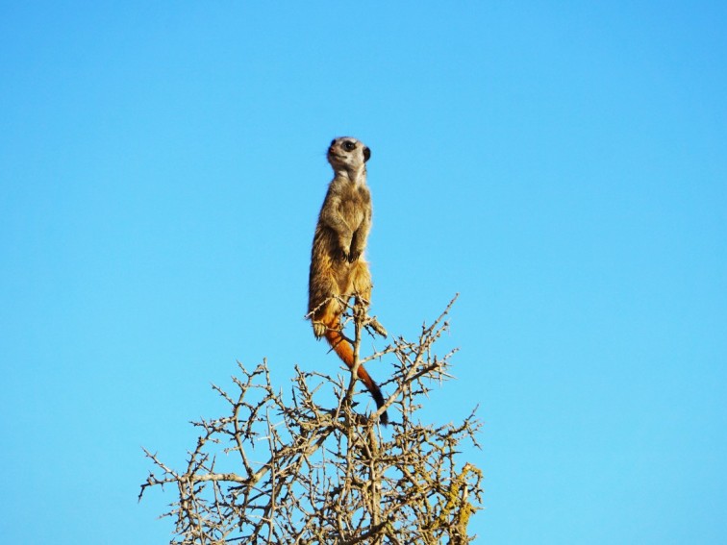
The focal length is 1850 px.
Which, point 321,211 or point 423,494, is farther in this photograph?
point 321,211

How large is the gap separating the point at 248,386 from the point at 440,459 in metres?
1.07

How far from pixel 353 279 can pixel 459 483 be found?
6.26 metres

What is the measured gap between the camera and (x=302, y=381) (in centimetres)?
929

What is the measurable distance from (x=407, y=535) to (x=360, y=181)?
7.80 m

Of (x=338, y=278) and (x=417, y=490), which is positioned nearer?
(x=417, y=490)

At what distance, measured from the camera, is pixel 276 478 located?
28.6 ft

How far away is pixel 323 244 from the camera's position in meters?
14.9

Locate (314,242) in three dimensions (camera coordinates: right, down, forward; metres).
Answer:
(-0.39, -0.24, 14.93)

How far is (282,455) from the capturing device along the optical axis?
28.7 ft

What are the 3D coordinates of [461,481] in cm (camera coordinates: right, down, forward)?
(45, 96, 855)

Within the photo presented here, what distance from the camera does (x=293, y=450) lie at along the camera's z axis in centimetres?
876

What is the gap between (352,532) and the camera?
307 inches

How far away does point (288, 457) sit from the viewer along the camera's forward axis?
29.1ft

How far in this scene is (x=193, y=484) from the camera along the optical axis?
8603mm

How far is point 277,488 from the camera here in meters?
8.74

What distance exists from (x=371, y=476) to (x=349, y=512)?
0.28 meters

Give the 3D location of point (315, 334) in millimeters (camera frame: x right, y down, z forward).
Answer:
(-343, 444, 13372)

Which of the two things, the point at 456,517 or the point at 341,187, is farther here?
the point at 341,187

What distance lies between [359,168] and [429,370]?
6485 mm

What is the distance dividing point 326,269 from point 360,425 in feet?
18.9
